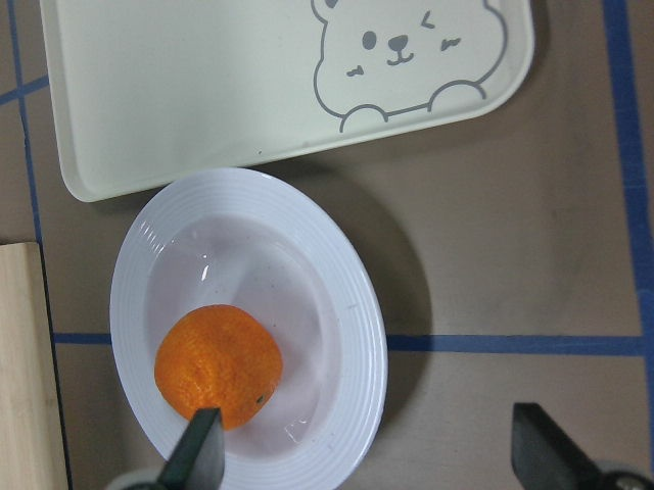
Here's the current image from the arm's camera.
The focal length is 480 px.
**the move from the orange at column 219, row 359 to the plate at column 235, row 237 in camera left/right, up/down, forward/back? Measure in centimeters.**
right: 0.0 cm; up: 7.1 cm; forward: 4.5 cm

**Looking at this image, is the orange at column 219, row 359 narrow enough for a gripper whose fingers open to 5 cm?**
no

